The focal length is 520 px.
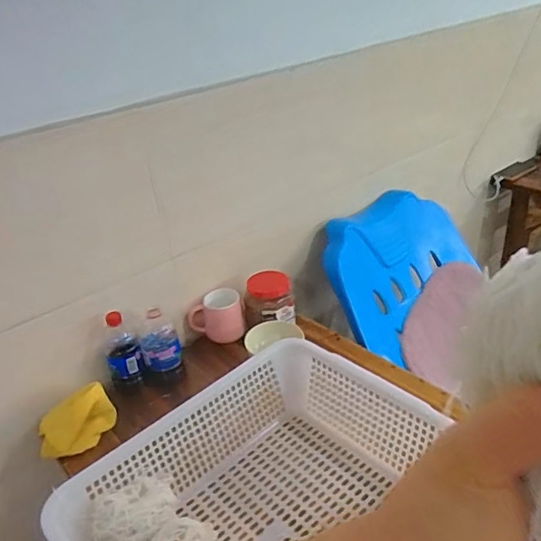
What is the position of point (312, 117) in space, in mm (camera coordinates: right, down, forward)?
(99, -356, 1204)

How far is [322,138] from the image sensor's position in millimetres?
1265

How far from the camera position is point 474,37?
4.578 ft

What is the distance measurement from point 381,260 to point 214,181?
476mm

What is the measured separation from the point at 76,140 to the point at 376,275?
775 mm

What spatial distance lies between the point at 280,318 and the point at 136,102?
20.12 inches

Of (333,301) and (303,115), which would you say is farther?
(333,301)

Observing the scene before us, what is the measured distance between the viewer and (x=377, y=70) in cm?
125.4

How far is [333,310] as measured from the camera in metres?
1.460

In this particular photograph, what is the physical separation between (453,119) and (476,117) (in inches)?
3.62

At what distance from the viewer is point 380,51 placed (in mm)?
1234

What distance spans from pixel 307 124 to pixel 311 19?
0.306m

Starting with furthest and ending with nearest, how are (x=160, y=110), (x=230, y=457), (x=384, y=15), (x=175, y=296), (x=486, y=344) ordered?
(x=384, y=15) → (x=175, y=296) → (x=160, y=110) → (x=230, y=457) → (x=486, y=344)

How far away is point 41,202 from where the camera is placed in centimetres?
85.5

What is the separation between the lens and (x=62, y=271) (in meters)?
0.922

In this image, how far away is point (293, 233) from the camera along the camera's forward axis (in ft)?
4.205

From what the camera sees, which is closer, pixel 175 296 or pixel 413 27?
pixel 175 296

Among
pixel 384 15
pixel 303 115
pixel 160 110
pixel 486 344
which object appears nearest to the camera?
pixel 486 344

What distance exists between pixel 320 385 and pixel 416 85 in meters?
0.891

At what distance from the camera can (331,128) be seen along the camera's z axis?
126.4 cm

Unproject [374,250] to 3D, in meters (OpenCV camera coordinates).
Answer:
(0.263, -0.049, 1.302)

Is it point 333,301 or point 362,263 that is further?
point 333,301

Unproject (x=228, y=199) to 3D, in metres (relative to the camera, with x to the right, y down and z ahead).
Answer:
(-0.095, -0.159, 1.156)
